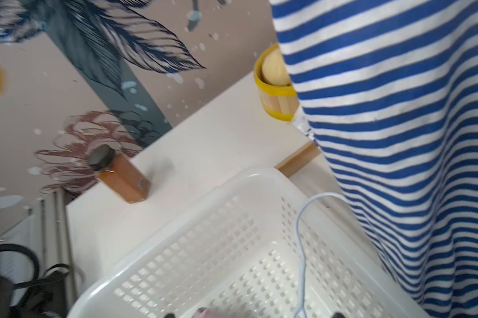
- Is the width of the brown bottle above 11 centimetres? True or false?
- False.
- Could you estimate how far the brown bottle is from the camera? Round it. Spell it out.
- Forty-three centimetres.
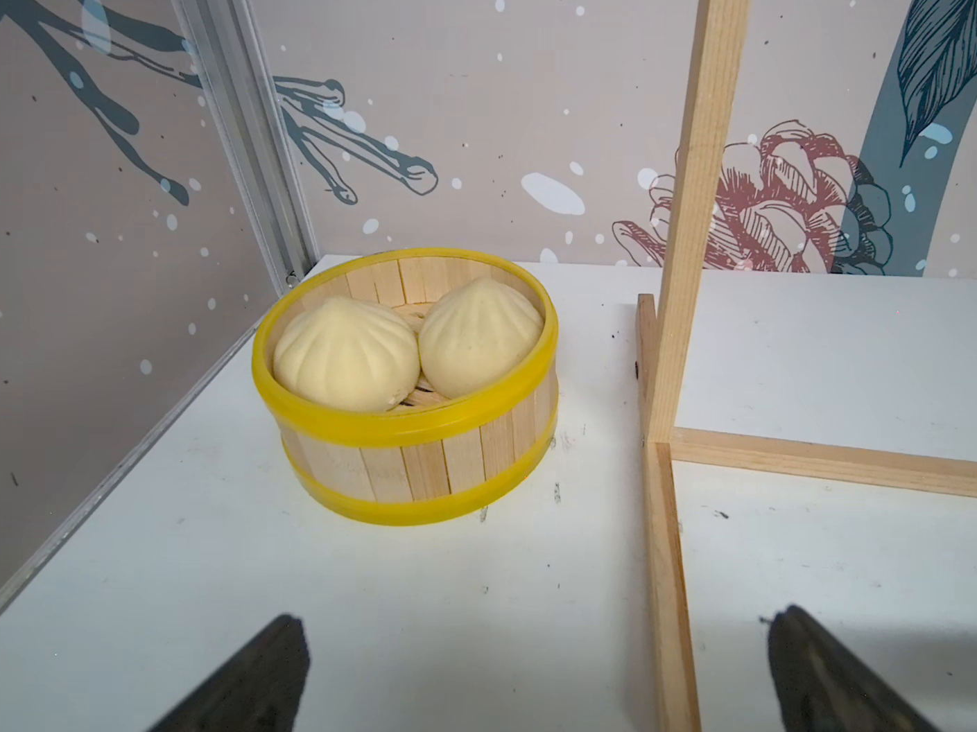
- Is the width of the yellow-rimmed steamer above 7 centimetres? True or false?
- True.
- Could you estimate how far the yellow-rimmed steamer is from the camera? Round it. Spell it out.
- Twenty-two centimetres.
